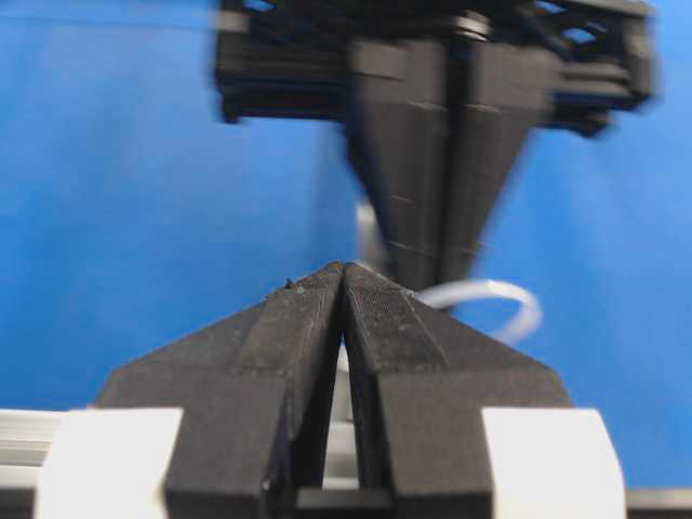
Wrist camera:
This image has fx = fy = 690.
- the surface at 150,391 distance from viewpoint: 73 mm
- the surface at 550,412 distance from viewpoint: 68 mm
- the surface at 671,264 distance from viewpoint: 293 mm
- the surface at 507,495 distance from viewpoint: 61 mm
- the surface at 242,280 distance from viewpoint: 278 mm
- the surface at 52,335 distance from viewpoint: 259 mm
